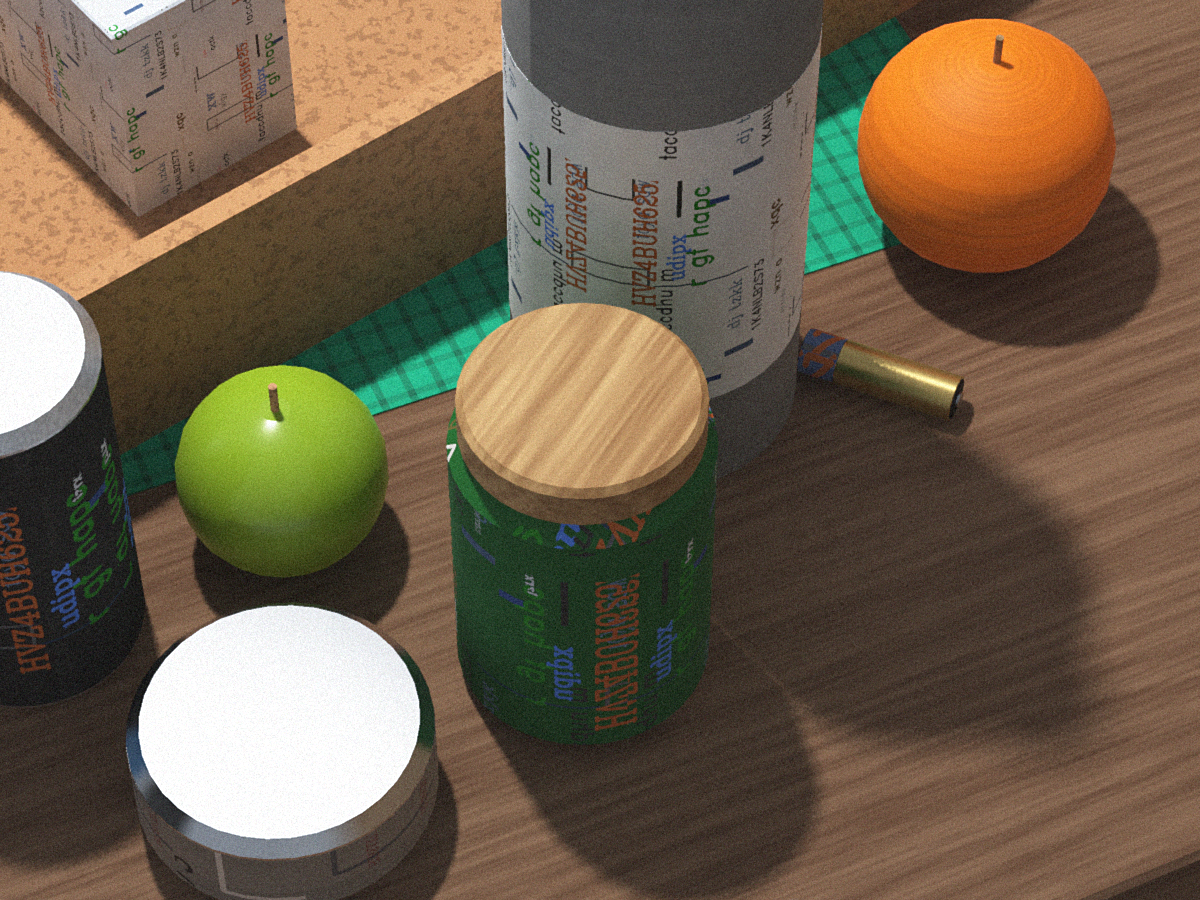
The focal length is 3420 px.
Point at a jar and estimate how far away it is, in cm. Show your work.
Pixel: (582, 522)
Edges: (451, 524), (714, 524)
Size in the image = 714 - 451 = 263 px
Real size ~ 7.1 cm
Depth = focal length * real size / size in the image = 3420 * 7.1 / 263 = 92.3 cm
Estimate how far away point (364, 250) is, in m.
1.053
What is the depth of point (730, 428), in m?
1.019
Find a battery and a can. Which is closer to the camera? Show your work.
Battery: at (880, 374), depth ~ 104.6 cm
Can: at (283, 754), depth ~ 93.2 cm
Depths: 93.2 < 104.6
Answer: can
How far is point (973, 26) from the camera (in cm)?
105.8
